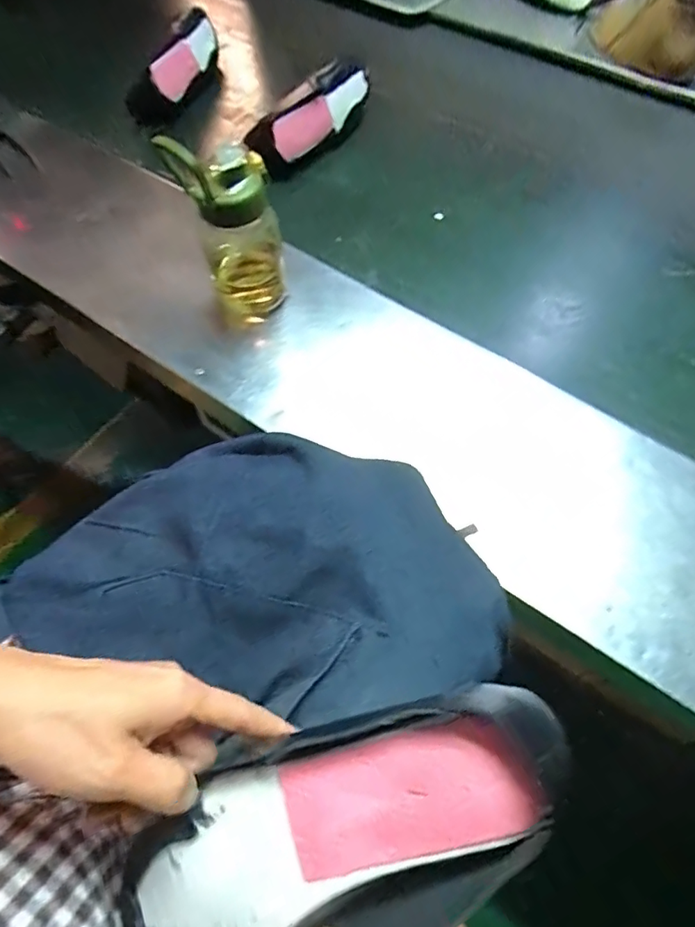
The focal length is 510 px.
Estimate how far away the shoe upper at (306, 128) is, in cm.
79.8
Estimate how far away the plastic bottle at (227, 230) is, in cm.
55.5
